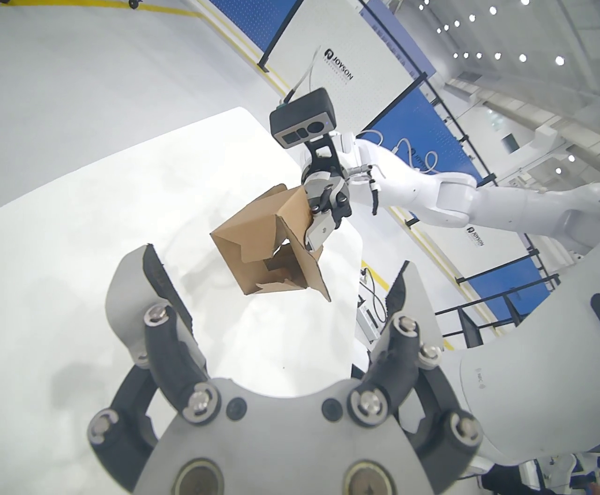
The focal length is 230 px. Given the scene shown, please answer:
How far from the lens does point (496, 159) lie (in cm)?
412.3

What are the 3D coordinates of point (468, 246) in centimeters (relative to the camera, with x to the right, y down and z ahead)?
(265.7, -7.0, 315.8)

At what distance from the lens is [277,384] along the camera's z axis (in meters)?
0.35

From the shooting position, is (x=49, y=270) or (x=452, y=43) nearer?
(x=49, y=270)

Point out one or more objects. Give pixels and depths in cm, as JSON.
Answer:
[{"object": "carton", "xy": [261, 243], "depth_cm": 21.2}]

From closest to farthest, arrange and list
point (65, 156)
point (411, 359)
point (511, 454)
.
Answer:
point (411, 359)
point (511, 454)
point (65, 156)

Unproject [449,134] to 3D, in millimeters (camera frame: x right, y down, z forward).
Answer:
(1881, -1350, 2480)

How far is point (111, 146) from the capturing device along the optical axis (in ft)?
3.27

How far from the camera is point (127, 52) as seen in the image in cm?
133.8

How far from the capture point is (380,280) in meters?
2.09

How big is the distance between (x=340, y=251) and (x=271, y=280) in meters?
0.47

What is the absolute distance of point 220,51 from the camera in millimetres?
2189

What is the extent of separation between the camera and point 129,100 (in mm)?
1181

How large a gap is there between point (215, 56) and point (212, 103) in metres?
0.85

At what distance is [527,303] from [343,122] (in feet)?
11.34

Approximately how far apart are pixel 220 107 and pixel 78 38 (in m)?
0.92

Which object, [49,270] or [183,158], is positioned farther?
[183,158]

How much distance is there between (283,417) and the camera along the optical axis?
0.06 m
